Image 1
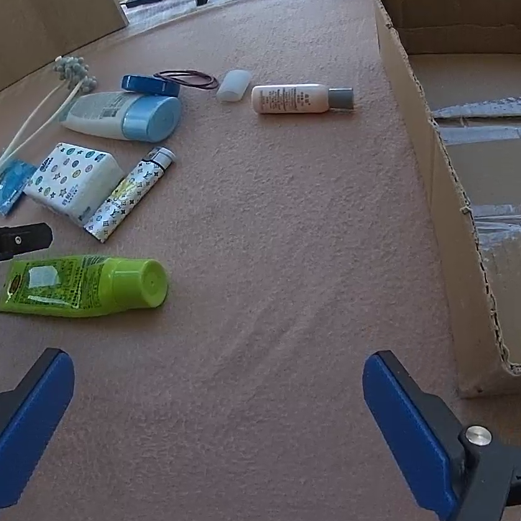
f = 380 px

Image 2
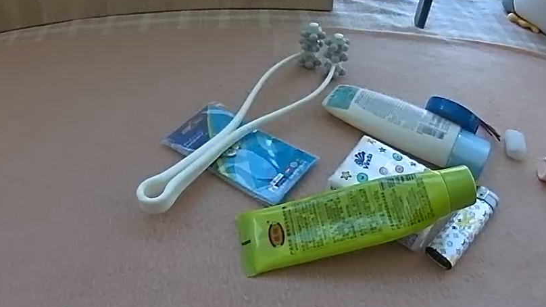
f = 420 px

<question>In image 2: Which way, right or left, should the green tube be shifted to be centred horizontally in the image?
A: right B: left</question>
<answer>B</answer>
